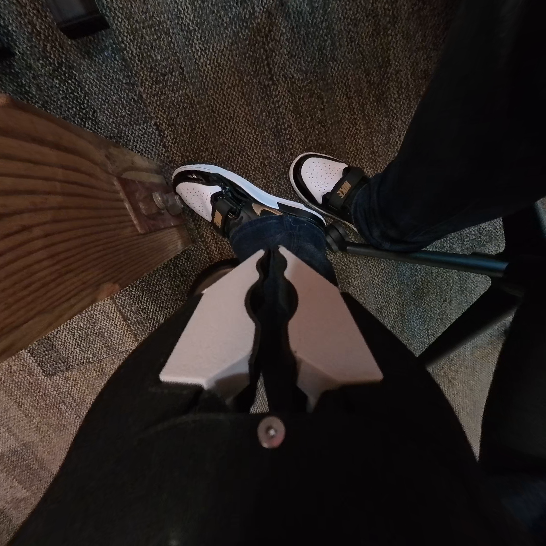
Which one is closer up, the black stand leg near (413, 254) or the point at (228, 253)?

The black stand leg near (413, 254)

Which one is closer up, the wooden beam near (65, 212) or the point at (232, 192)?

The wooden beam near (65, 212)

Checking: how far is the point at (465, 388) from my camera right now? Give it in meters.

0.776 m

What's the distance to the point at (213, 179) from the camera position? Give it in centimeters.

42.0 cm

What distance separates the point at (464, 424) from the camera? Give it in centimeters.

82.0 cm

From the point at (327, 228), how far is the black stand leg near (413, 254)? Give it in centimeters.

18.2 cm

